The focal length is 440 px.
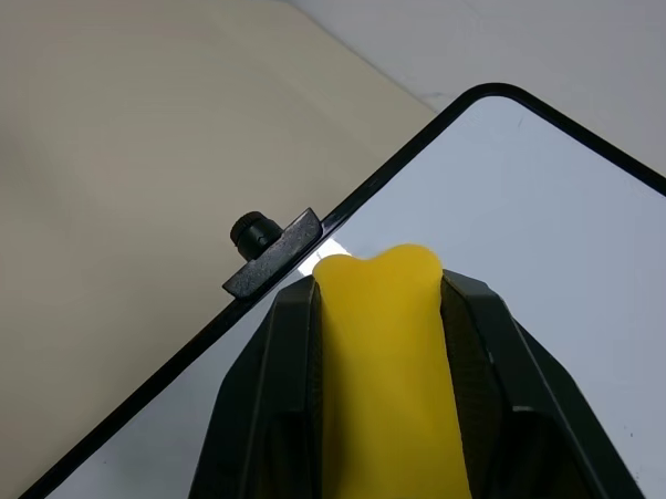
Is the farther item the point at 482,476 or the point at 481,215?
the point at 481,215

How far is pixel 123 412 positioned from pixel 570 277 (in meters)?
0.130

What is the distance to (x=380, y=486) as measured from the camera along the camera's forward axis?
8.2 cm

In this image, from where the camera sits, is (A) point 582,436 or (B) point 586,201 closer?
(A) point 582,436

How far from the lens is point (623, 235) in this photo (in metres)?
0.124

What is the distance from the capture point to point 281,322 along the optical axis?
0.260 ft

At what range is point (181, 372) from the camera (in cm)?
12.2

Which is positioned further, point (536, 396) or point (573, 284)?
point (573, 284)

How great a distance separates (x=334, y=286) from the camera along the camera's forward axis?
0.099m

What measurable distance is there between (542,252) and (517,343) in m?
0.062

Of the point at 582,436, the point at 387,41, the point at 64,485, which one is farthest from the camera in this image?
the point at 387,41

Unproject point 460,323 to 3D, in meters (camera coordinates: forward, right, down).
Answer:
(0.084, 0.025, 0.014)

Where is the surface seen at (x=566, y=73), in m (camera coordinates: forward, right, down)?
(0.448, 0.243, -0.183)

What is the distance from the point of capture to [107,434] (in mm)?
117

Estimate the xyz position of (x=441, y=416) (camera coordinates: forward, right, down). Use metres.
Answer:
(0.085, 0.022, 0.033)

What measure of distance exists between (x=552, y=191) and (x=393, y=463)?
93mm

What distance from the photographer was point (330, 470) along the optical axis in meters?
0.086

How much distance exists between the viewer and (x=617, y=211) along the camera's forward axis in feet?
0.412

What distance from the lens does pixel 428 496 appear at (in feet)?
0.260

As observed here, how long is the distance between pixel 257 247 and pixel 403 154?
5.5 cm

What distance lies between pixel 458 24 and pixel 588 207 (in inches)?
17.54

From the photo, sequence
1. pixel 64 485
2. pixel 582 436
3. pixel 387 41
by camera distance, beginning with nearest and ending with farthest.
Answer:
pixel 582 436 < pixel 64 485 < pixel 387 41

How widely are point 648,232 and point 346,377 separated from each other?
0.098 m
